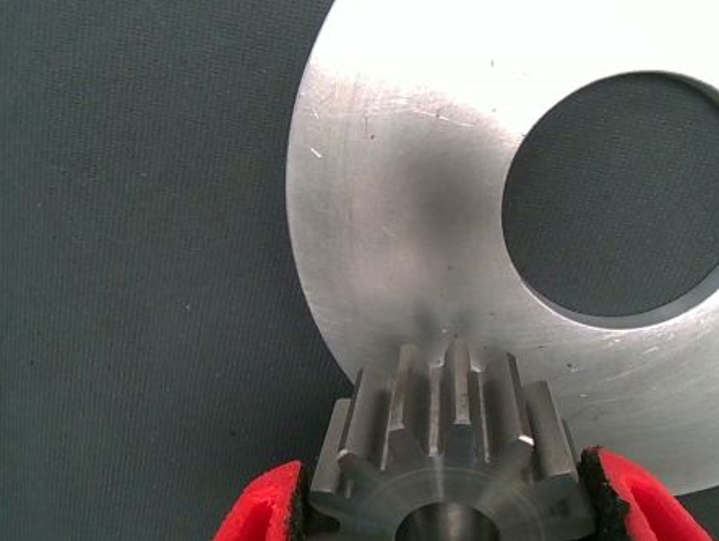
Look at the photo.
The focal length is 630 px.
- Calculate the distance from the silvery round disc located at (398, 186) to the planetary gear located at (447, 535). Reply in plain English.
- A string stretched from the silvery round disc located at (398, 186) to the planetary gear located at (447, 535) would measure 66 mm.
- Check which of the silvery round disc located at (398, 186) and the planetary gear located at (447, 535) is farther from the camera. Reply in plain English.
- For the silvery round disc located at (398, 186) versus the planetary gear located at (447, 535), the deeper object is the silvery round disc.
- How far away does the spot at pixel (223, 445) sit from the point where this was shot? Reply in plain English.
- The spot at pixel (223, 445) lies at roughly 154 mm from the camera.
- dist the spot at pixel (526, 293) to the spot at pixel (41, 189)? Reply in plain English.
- The distance separating the spot at pixel (526, 293) and the spot at pixel (41, 189) is roughly 108 mm.
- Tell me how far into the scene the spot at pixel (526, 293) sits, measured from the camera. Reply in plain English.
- From the viewpoint of this photo, the spot at pixel (526, 293) is 128 mm away.
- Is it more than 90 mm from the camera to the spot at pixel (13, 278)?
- yep
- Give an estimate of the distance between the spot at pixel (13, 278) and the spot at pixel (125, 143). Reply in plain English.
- The actual distance between the spot at pixel (13, 278) and the spot at pixel (125, 143) is close to 44 mm.
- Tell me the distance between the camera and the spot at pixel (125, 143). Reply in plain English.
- The spot at pixel (125, 143) is at a depth of 137 mm.
